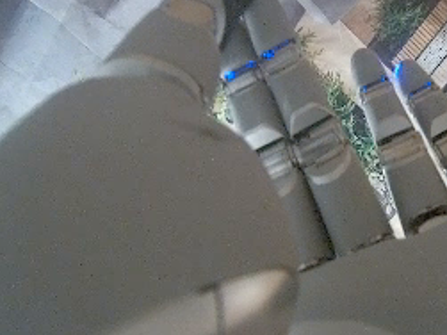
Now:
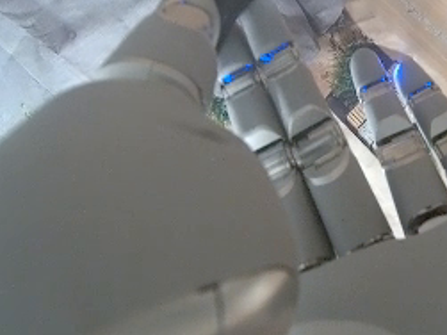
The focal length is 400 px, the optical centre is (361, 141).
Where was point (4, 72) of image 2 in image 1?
[56, 40]
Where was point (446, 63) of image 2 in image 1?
out of view
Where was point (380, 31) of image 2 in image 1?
out of view
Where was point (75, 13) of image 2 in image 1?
out of view
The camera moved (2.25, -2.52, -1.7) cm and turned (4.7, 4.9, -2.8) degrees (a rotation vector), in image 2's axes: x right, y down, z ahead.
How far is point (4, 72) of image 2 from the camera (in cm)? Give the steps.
Match in image 1: (56, 40)
Lens distortion: small, but non-square pixels can throw off triangulation
Estimated depth ≈ 67.4 cm
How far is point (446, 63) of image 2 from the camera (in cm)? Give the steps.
Match in image 1: out of view, so can't triangulate
Estimated depth ≈ 50.2 cm
